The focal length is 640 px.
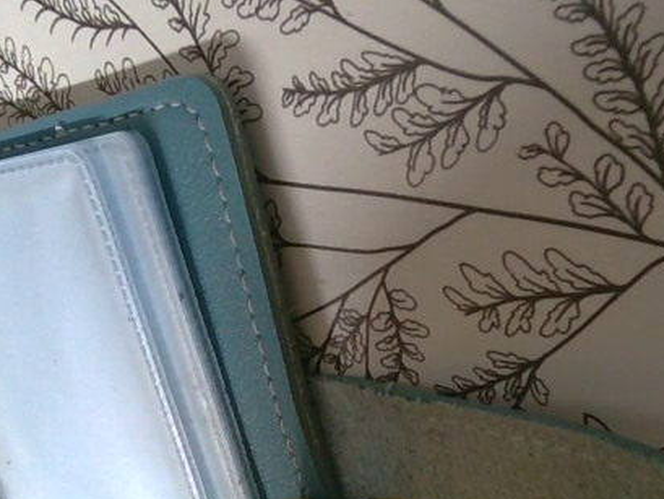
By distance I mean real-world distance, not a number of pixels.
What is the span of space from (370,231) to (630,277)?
0.095 feet

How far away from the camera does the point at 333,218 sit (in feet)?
0.255

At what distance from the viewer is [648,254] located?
0.200ft

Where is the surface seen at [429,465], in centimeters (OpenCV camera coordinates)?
(1.3, 2.8, 8.0)

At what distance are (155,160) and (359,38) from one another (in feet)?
0.107

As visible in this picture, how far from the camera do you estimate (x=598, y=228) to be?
6.2cm

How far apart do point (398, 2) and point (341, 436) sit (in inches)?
2.17

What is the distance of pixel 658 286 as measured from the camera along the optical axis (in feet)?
0.201

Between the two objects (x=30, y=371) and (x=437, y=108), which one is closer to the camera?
(x=437, y=108)

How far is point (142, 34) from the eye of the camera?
8.4 cm

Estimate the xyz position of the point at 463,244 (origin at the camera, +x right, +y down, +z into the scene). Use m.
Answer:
(0.015, 0.000, 0.070)

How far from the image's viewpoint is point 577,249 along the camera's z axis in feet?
0.211

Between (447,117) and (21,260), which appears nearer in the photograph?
(447,117)

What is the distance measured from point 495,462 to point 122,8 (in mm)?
74

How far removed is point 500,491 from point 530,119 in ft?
0.145

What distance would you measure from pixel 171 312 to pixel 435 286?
39 mm

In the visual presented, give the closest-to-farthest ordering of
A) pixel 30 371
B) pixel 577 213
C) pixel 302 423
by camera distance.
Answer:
pixel 577 213 < pixel 302 423 < pixel 30 371

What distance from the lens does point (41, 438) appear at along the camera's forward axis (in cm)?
11.5

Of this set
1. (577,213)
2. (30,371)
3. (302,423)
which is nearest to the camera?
(577,213)

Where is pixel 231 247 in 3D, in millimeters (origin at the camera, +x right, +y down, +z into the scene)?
(-13, 0, 83)

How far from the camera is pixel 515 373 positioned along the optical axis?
0.235ft

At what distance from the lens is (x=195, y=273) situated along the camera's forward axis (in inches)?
3.45

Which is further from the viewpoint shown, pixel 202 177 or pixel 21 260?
pixel 21 260
